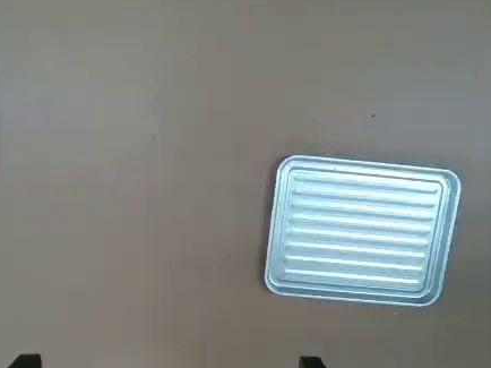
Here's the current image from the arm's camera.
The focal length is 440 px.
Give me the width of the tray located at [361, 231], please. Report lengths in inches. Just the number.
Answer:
10.1
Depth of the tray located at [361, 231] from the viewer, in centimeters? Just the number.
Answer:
62.1
